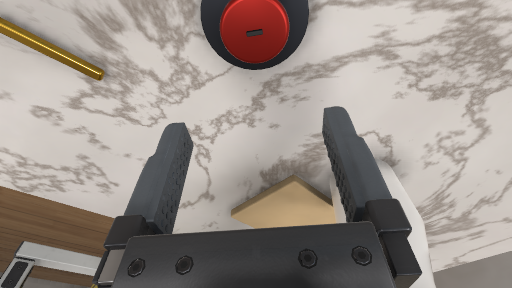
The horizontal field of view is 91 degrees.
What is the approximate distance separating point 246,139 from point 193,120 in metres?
0.077

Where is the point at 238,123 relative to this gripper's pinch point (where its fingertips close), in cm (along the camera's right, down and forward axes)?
(-2.3, -1.9, 20.6)

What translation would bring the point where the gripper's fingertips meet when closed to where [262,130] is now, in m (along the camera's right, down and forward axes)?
(0.010, -0.010, 0.215)

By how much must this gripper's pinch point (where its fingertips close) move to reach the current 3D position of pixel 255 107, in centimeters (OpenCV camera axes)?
(0.0, -3.7, 18.7)

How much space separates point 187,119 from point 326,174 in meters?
0.237

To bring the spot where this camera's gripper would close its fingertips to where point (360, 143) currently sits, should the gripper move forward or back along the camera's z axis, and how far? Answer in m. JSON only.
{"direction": "back", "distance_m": 0.029}

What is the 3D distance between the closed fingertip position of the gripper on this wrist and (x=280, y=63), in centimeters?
16.8

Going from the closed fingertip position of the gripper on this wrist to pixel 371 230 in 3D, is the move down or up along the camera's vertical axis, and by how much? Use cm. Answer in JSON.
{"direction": "down", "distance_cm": 3.1}

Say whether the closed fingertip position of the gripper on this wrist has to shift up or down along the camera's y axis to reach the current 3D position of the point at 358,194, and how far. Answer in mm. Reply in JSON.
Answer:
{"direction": "down", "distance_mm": 26}

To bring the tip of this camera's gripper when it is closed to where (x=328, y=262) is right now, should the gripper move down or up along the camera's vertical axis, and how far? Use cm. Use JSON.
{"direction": "down", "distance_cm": 3.7}

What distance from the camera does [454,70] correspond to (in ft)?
0.921

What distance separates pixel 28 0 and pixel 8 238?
3.640 metres

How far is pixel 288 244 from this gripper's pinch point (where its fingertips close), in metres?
0.074

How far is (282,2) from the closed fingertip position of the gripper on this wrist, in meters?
0.150

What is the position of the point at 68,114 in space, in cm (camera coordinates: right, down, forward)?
(-24.3, -3.8, 32.6)

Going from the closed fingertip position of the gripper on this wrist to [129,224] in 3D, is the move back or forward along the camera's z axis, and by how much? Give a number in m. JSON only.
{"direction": "back", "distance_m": 0.046}

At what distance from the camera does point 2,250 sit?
114.60 inches

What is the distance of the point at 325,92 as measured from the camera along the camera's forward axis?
0.989ft

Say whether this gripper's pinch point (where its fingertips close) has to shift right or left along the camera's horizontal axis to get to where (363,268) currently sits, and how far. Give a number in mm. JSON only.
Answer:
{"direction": "right", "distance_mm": 26}

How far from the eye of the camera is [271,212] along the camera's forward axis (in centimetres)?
46.5
